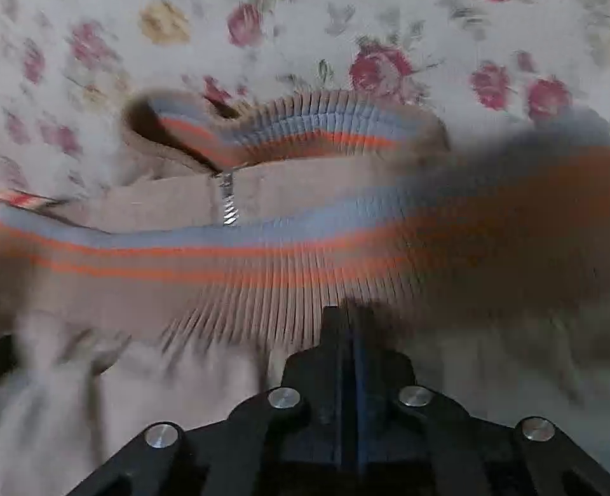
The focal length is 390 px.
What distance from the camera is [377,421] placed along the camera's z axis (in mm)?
76

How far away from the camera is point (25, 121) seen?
22.0cm

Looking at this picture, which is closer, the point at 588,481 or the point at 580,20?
the point at 588,481

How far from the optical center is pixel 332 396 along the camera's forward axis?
83mm

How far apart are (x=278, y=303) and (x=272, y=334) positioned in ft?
0.036

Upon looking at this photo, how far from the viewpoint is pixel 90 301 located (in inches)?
5.68

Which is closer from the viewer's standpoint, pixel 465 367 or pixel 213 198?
pixel 465 367

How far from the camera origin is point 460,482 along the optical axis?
54 mm

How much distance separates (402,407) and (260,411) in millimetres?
29

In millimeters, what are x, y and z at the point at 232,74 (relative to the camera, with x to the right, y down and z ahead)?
(-32, -73, 154)

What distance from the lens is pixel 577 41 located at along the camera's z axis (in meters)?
0.106

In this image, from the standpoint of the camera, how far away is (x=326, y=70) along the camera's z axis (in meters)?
0.142

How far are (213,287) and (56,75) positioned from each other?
0.588 ft

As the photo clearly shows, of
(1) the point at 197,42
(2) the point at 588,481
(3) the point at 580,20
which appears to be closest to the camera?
(2) the point at 588,481

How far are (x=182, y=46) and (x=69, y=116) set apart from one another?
10.4cm

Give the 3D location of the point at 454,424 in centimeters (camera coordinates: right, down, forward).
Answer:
(2.9, 3.6, 6.8)

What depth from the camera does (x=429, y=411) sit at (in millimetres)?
74
